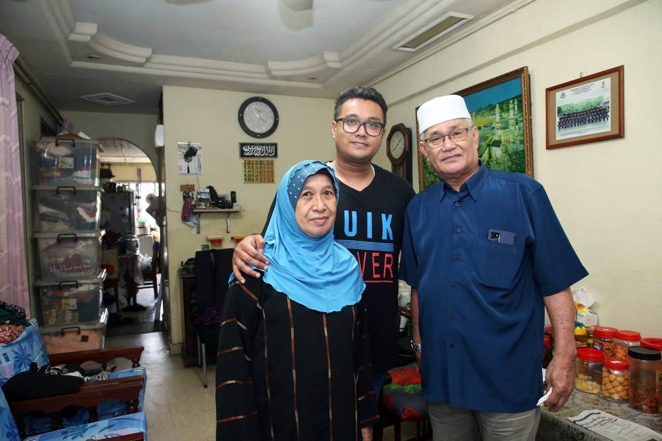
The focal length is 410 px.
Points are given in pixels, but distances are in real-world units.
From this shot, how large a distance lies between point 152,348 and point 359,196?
3.95 meters

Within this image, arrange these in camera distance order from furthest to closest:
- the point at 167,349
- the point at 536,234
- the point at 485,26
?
the point at 167,349 → the point at 485,26 → the point at 536,234

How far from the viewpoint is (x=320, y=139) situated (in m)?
4.73

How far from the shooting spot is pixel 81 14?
2.79 meters

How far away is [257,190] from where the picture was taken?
177 inches

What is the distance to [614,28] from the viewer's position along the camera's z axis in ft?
6.62

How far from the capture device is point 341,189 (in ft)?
5.08

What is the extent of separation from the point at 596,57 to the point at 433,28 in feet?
3.55

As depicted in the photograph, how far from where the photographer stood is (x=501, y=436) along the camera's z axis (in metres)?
1.28

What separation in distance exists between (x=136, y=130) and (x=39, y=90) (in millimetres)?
1367

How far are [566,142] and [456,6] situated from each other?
3.44 ft

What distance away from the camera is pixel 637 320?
1.98 m

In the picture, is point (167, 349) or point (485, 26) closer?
point (485, 26)

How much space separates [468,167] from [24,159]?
3592 mm

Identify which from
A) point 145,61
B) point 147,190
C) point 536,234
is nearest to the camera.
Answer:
point 536,234

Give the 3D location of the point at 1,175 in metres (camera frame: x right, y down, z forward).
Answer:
(-1.97, -0.27, 2.48)

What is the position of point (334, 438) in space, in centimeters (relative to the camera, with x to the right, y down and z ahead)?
(1, 65, 123)

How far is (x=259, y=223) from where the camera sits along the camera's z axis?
4574 mm

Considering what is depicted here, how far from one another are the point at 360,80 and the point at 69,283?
10.5 feet

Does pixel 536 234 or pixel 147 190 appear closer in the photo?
pixel 536 234

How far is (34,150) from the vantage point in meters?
3.56

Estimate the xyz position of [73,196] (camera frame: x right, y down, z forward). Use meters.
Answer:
(-2.23, -0.20, 3.59)

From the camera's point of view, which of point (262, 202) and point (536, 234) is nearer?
point (536, 234)
